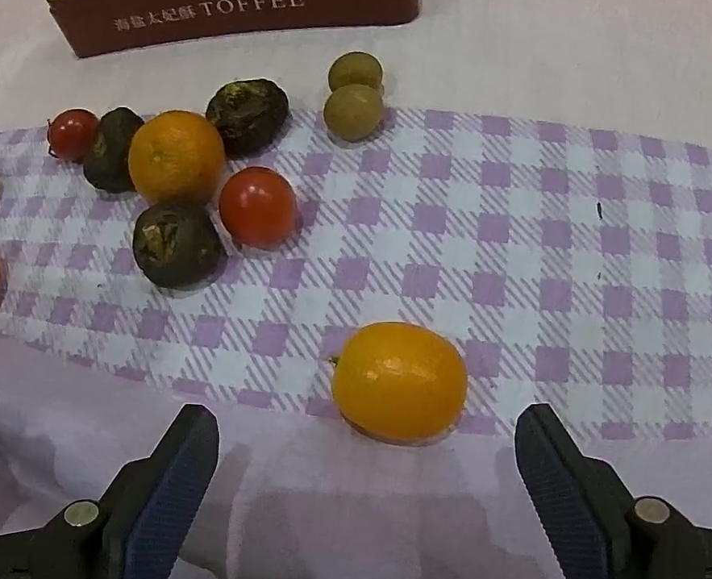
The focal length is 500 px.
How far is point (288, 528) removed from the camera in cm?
15.2

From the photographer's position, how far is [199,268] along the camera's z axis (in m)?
0.185

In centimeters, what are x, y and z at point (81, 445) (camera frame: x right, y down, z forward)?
(-8.2, 4.7, 12.8)

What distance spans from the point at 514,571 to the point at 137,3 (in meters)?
0.331

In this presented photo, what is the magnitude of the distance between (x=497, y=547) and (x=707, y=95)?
0.821 ft

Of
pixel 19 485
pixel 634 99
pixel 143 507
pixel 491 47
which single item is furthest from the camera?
pixel 491 47

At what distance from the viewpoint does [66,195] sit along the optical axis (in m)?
0.225

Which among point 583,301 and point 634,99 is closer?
point 583,301

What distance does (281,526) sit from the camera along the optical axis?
0.153 meters

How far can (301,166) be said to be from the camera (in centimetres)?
21.2

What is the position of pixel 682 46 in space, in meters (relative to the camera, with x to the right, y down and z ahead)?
(0.196, -0.146, 0.226)

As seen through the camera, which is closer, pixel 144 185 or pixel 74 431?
pixel 74 431

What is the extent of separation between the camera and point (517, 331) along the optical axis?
6.78 inches

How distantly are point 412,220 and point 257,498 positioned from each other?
0.390 ft

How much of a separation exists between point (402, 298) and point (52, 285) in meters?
0.161

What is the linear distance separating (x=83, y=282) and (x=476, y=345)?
0.169 m

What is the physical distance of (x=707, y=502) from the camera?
135 mm

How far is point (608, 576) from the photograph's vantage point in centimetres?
6.2

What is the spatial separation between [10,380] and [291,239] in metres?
0.122

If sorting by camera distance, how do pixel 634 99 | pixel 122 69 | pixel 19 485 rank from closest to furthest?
pixel 19 485
pixel 634 99
pixel 122 69

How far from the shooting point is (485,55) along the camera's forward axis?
231 millimetres

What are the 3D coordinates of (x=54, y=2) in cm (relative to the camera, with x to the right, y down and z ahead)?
(-19.2, -17.9, 23.3)

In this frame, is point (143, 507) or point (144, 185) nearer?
point (143, 507)
